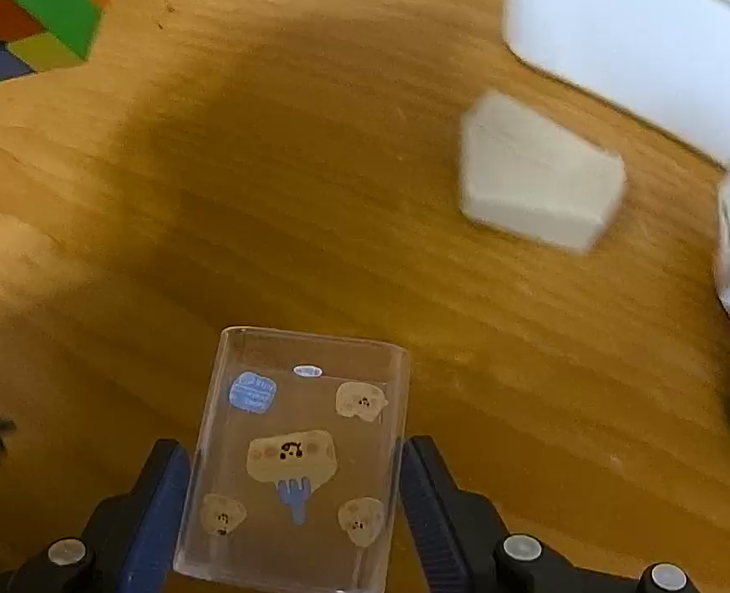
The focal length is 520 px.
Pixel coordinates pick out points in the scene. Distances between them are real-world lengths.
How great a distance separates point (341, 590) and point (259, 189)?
0.145m

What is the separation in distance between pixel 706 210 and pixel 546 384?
0.377 feet

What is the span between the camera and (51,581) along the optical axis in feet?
0.195

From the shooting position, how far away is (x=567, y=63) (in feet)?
0.658

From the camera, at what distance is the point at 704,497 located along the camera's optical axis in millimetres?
139

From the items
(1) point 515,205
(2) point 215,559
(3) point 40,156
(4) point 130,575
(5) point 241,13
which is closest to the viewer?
(4) point 130,575

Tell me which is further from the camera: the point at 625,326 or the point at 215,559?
the point at 625,326

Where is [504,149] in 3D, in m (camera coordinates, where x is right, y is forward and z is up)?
(0.049, 0.167, 0.050)

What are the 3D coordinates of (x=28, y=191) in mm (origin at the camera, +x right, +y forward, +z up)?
(-153, 198, 51)

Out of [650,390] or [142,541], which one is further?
[650,390]

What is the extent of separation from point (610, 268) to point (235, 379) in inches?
5.43

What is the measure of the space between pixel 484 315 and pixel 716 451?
0.331 ft

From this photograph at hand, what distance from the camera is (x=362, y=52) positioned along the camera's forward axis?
8.85 inches

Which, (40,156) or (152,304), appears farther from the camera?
(40,156)

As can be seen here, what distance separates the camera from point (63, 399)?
157mm

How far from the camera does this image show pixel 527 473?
0.480 feet

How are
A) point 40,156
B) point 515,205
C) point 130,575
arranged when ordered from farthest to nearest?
point 40,156 > point 515,205 > point 130,575

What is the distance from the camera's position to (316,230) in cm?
18.3

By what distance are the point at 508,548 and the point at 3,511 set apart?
6.61 inches

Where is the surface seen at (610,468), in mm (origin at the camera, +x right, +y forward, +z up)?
(80, 146, -53)

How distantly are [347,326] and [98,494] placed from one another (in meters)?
0.100

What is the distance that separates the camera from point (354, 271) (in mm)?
175

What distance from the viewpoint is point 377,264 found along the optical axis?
177mm
